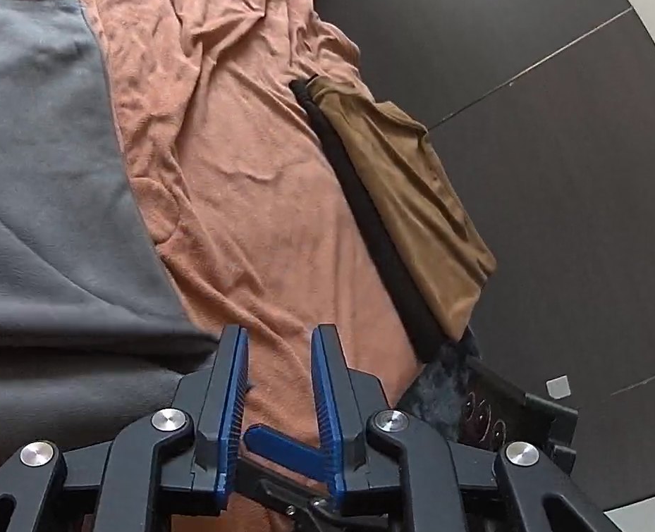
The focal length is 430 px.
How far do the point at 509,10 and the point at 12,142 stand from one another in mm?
1439

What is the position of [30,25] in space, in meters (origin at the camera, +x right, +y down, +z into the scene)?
(-0.207, -0.168, 0.219)

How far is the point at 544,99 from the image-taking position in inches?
46.72

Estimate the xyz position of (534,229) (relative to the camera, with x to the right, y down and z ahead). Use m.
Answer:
(0.691, -0.106, 1.329)

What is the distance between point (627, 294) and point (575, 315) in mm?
205

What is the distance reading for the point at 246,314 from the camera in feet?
0.998

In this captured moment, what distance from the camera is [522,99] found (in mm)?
1222

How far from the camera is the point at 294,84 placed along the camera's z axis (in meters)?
0.481

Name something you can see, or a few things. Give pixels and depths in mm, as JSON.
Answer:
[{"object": "tan garment", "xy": [414, 187], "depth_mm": 582}]

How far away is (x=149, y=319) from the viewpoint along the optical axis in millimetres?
212

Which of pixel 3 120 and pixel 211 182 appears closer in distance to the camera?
pixel 3 120

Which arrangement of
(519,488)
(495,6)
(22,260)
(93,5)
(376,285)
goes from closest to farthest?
(519,488)
(22,260)
(93,5)
(376,285)
(495,6)

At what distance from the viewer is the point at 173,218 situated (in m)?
0.278

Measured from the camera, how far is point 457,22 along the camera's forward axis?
123.4cm

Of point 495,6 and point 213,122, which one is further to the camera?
point 495,6

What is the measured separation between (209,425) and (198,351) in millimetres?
154

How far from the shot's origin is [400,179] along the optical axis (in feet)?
1.817

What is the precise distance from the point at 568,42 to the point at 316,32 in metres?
0.973
